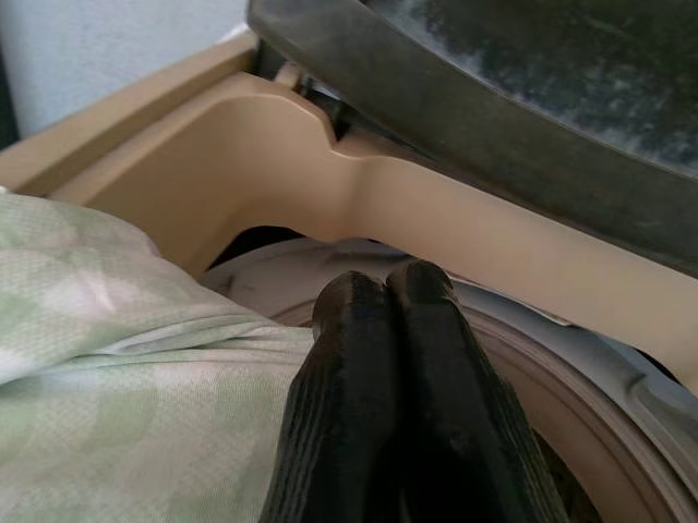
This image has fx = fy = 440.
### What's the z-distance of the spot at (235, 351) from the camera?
97 millimetres.

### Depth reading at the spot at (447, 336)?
66 millimetres.

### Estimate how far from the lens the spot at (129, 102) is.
172 millimetres.

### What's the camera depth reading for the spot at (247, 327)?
101 millimetres.

